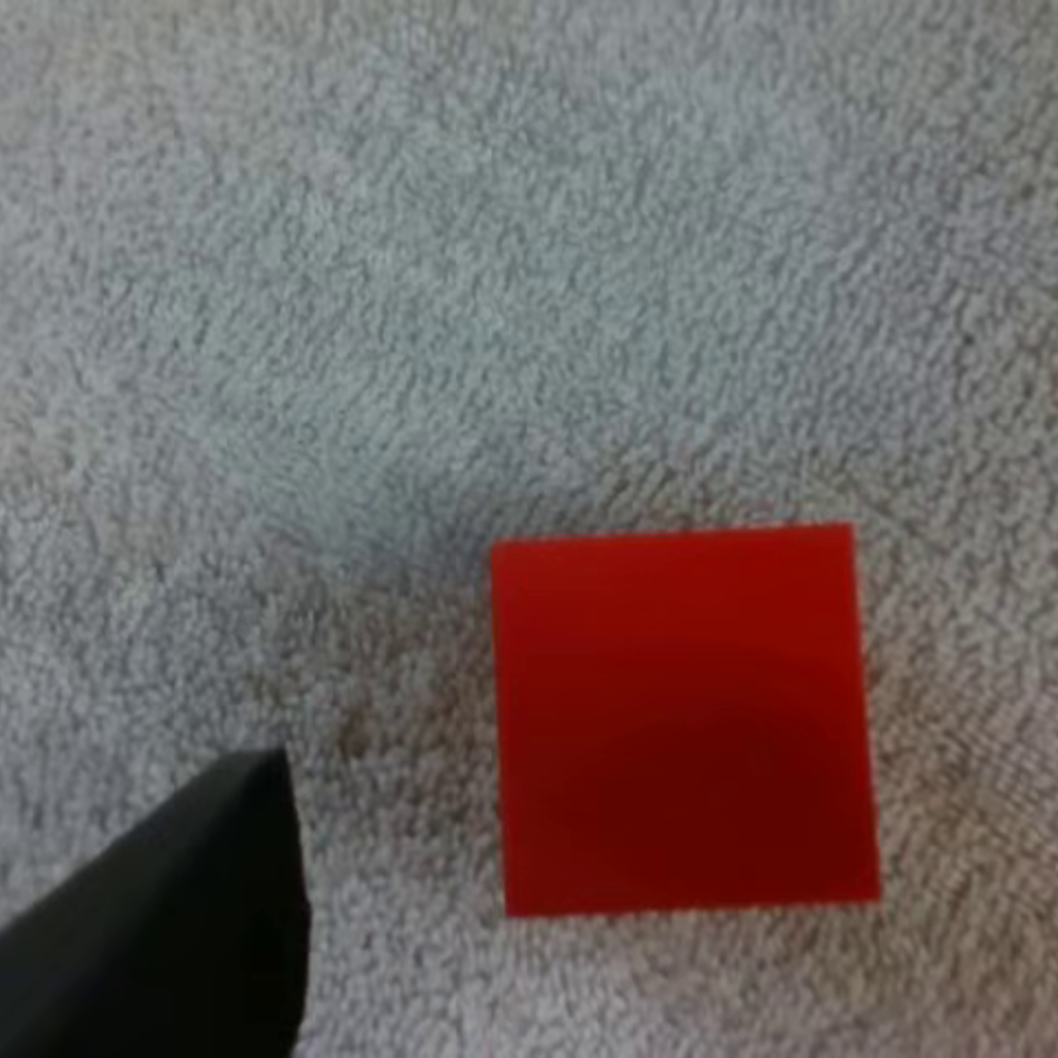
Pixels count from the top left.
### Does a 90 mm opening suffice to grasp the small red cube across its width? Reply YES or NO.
YES

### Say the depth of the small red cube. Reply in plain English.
Depth: 138 mm.

